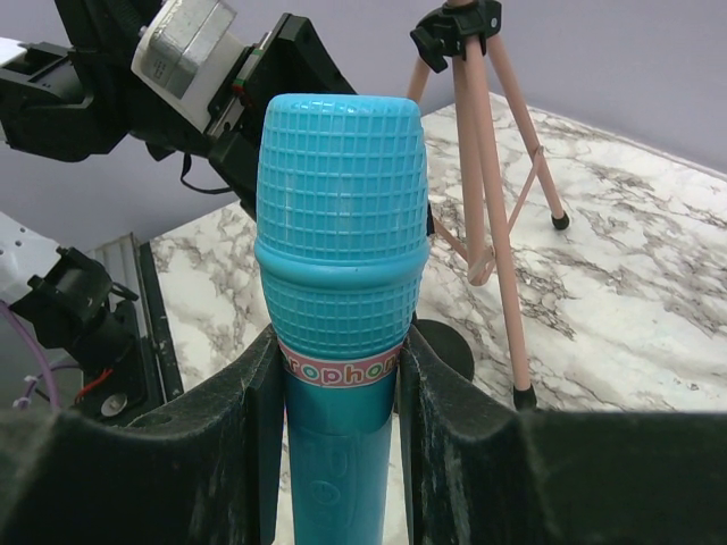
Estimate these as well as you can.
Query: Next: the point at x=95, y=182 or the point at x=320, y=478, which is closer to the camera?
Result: the point at x=320, y=478
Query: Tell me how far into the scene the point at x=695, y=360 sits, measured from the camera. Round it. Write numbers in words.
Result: forty centimetres
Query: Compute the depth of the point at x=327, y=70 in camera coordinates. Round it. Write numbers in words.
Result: twenty-nine centimetres
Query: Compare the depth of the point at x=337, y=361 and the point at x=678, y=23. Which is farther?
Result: the point at x=678, y=23
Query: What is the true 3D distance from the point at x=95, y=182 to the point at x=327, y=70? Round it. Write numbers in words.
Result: fifty-nine centimetres
